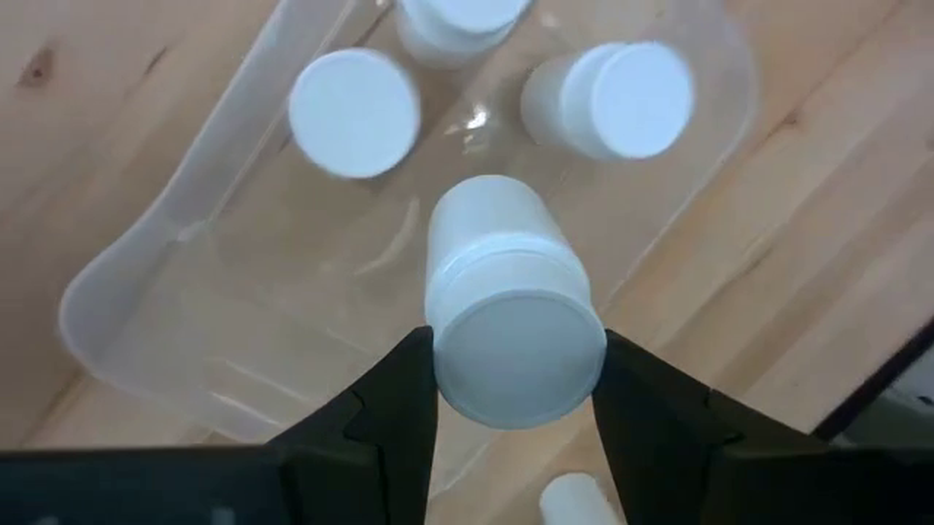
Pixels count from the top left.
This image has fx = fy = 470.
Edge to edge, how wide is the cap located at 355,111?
3.6 cm
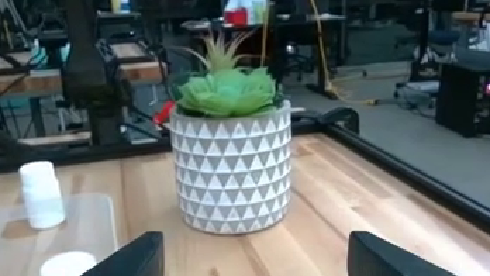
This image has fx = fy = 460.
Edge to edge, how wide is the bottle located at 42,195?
4.2 cm
